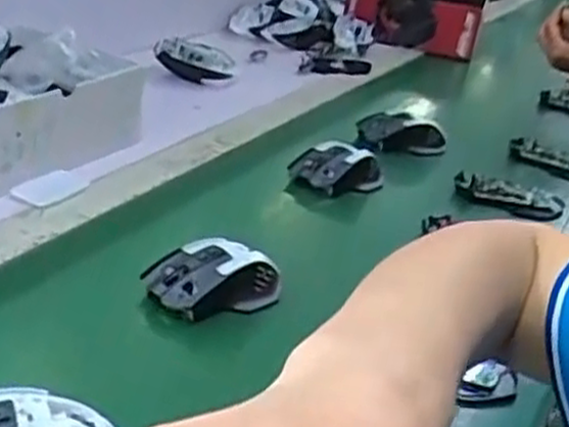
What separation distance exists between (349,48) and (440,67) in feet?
0.501

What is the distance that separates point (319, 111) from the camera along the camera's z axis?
99.3cm

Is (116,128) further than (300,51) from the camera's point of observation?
No

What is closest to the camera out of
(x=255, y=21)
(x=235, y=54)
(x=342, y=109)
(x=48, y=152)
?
(x=48, y=152)

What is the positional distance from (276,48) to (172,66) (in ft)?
0.777

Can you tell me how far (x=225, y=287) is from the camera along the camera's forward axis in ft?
1.960

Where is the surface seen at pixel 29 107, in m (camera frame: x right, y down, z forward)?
(-0.229, -0.095, 0.718)

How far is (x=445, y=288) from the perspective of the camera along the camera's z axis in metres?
0.306

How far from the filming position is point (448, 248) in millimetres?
357

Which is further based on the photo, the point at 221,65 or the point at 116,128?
the point at 221,65

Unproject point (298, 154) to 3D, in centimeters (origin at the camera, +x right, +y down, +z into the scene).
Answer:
(1.5, -6.1, 84.4)

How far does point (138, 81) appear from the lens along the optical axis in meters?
0.849

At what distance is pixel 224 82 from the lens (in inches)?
42.70

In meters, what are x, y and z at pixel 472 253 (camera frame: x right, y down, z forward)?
(0.081, 0.017, 0.353)

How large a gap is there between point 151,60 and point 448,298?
866mm

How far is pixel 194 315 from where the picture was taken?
582 mm

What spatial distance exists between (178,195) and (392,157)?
0.283 m

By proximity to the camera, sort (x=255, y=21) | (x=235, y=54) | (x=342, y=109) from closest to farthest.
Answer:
(x=342, y=109)
(x=235, y=54)
(x=255, y=21)

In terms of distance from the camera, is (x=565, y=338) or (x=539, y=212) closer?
(x=565, y=338)

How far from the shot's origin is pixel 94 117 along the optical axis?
2.729ft

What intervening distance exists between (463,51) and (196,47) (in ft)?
1.583

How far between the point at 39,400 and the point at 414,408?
11.58 inches

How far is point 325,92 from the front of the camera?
1.088 m
